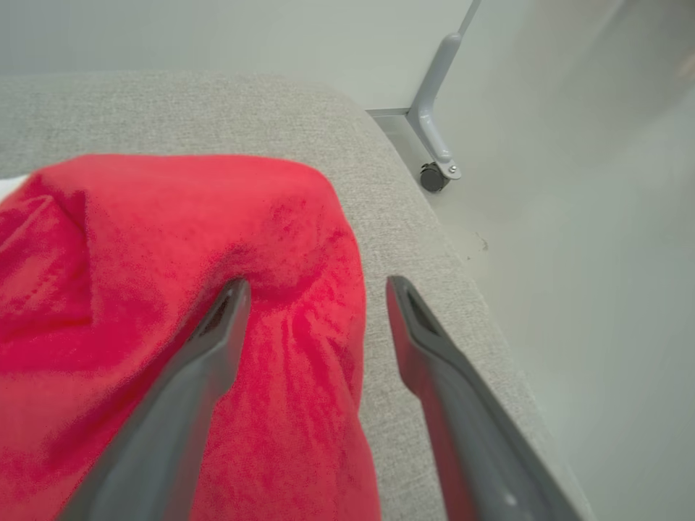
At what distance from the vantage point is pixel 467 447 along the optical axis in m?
0.065

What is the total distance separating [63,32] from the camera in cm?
42.4

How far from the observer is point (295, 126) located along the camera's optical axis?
24.9 centimetres

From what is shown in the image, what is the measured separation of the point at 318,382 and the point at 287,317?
2.5 centimetres

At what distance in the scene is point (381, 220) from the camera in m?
0.224

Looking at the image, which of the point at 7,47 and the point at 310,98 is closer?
the point at 310,98

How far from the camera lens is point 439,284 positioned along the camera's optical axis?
0.214m

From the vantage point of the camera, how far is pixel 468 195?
744 millimetres

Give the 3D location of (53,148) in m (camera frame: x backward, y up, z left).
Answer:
(-0.175, 0.062, 0.160)

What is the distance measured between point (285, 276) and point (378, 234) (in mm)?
101

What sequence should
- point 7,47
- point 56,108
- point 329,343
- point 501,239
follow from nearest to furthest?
point 329,343 → point 56,108 → point 7,47 → point 501,239

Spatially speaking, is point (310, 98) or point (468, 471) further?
point (310, 98)

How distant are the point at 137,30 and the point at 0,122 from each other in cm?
39.3

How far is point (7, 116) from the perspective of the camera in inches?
7.00

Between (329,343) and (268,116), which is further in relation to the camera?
(268,116)

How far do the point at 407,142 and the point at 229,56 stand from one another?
411 mm

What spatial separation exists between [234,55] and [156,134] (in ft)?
1.398

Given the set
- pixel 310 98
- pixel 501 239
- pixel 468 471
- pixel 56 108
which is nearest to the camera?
pixel 468 471

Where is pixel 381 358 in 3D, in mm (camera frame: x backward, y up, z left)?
(-171, -46, -16)

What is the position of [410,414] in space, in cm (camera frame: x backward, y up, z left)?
(-16.2, -6.8, -2.7)

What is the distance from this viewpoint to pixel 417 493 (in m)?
0.146

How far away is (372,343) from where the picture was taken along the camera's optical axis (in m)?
0.174

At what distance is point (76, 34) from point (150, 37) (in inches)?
3.77
